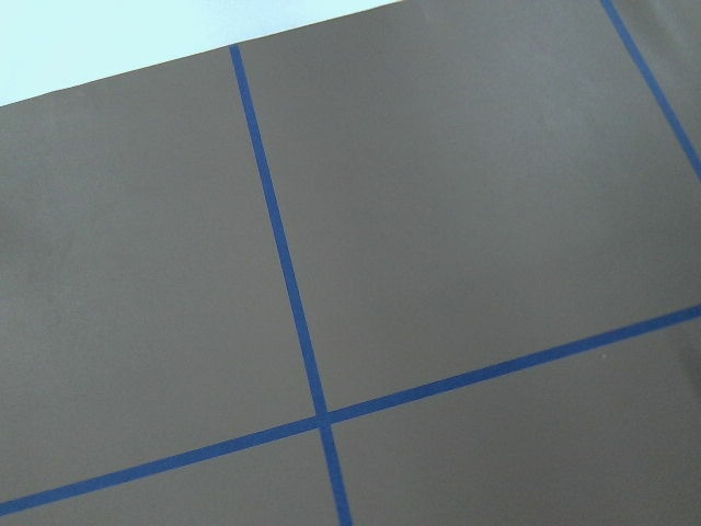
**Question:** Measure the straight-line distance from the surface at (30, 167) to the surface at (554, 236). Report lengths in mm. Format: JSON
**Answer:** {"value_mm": 519}

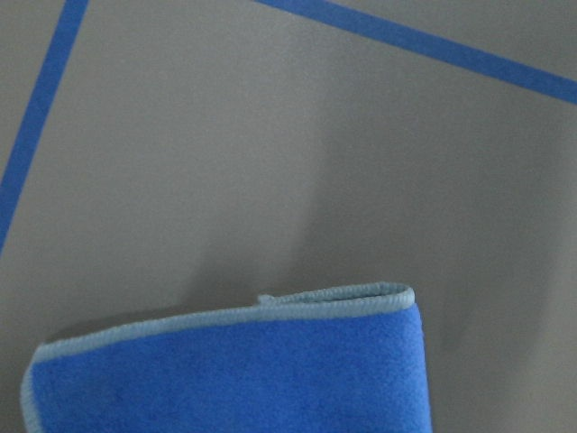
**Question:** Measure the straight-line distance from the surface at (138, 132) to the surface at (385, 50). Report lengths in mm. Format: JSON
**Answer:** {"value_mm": 116}

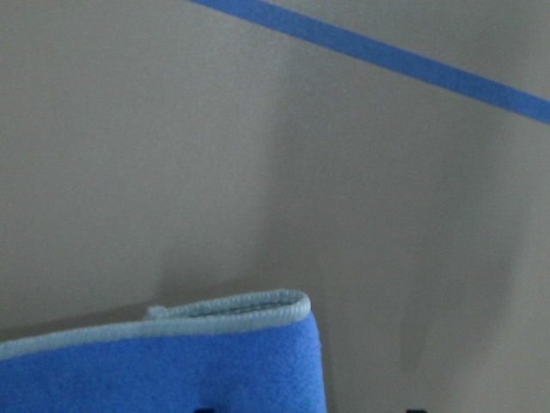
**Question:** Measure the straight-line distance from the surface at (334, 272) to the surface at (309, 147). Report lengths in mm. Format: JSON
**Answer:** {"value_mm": 55}

